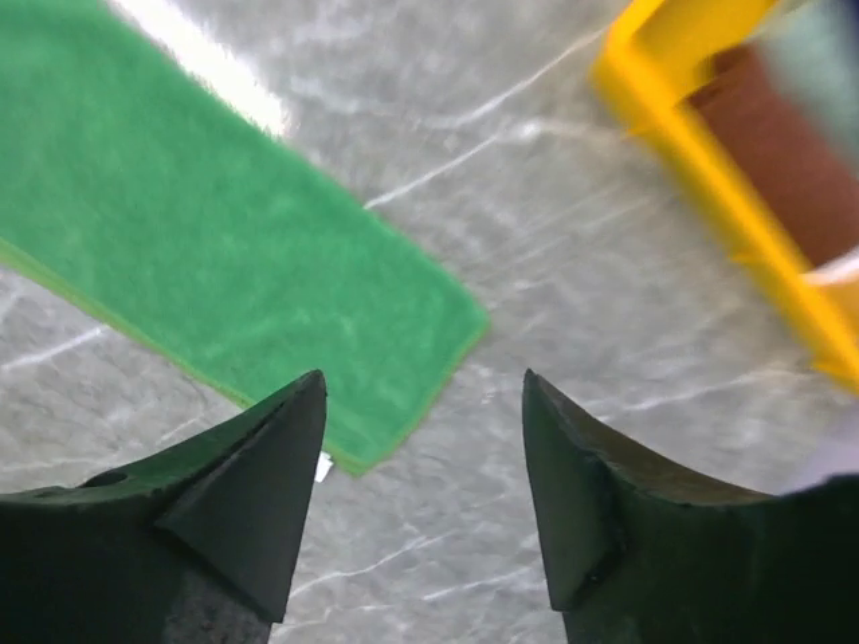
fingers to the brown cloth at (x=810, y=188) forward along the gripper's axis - 20 centimeters
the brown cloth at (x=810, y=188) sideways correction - 24 centimeters right
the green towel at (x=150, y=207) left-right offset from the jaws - 17 centimeters left
